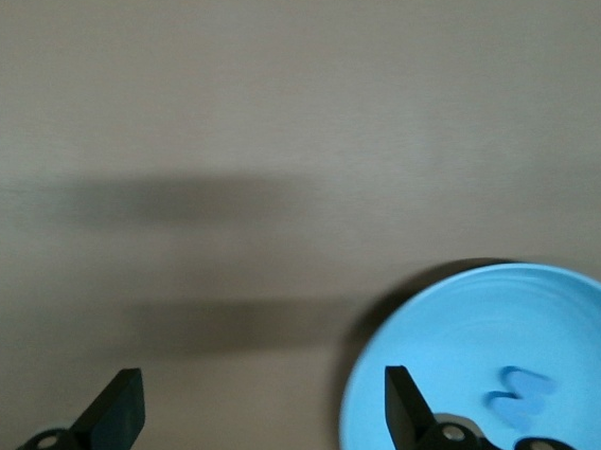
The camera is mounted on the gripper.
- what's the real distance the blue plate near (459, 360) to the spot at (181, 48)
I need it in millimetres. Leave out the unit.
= 257
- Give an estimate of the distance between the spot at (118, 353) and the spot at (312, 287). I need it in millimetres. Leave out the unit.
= 130
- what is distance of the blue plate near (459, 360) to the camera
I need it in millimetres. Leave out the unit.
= 260
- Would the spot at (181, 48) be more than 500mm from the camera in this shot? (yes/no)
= No.
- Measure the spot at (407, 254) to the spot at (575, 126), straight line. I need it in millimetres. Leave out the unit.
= 130
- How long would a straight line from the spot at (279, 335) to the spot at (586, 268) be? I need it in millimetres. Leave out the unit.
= 200
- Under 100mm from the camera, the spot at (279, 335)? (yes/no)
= No.
